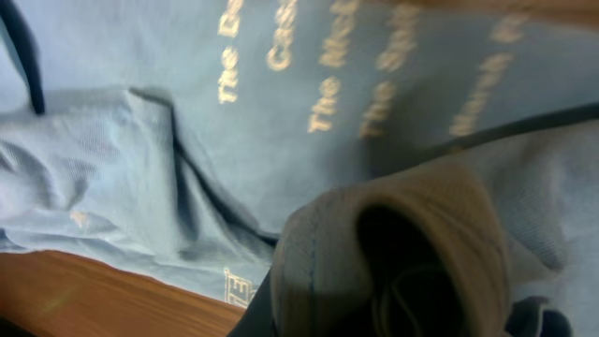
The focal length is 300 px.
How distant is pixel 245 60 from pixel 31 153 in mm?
139

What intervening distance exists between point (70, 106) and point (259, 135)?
0.365 ft

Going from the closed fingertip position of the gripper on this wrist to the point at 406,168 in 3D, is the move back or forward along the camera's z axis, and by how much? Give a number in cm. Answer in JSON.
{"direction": "forward", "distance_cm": 2.6}

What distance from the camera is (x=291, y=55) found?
11.2 centimetres

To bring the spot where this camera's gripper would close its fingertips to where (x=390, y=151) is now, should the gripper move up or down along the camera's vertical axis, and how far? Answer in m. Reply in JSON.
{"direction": "up", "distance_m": 0.041}

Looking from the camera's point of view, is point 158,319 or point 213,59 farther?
point 158,319

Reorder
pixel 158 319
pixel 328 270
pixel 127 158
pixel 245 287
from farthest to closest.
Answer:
pixel 158 319
pixel 245 287
pixel 127 158
pixel 328 270

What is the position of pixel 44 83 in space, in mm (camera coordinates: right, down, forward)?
(-140, -46, 167)

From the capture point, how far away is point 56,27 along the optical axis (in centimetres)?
14.2

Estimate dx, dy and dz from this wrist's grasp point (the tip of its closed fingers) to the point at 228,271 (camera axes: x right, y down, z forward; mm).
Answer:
(-40, 28, 86)

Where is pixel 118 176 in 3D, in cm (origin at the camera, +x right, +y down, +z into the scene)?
(-10.1, 0.5, 17.1)

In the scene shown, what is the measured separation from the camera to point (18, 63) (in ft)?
0.515

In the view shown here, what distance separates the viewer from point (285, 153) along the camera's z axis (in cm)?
13.1

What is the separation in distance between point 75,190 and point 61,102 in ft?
0.172

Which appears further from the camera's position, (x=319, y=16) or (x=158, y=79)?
(x=158, y=79)

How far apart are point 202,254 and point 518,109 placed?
0.162 meters

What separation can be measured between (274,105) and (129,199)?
4.25 inches

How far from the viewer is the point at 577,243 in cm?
10.6

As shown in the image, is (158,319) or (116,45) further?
(158,319)

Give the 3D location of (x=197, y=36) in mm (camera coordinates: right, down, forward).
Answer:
(-39, -52, 119)

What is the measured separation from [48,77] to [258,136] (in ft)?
0.423

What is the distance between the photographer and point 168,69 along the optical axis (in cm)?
13.1

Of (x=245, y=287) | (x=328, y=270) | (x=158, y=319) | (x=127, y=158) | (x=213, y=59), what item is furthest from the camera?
(x=158, y=319)

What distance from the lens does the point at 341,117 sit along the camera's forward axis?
0.388 feet

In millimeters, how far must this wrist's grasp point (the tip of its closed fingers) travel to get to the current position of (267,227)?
62

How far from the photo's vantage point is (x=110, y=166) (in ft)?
0.553

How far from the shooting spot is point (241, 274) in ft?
0.586
